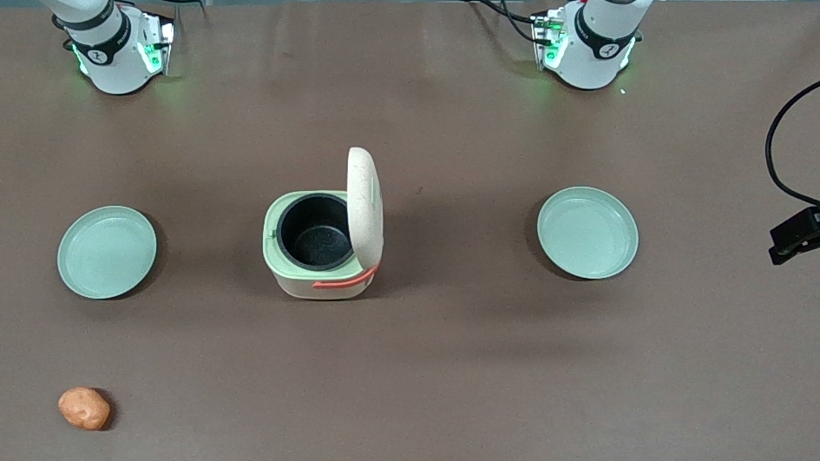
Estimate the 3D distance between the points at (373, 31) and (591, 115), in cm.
52.7
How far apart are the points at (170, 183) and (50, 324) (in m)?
0.366
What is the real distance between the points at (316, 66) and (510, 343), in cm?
74.4
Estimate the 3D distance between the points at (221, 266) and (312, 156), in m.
0.309
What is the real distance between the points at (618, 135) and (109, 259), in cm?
109.9
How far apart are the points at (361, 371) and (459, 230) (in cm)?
34.8
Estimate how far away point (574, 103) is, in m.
1.263
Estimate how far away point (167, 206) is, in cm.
119.6
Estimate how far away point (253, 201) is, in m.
1.198
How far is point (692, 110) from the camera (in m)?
1.254
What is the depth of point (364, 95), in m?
1.275
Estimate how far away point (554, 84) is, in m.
1.292
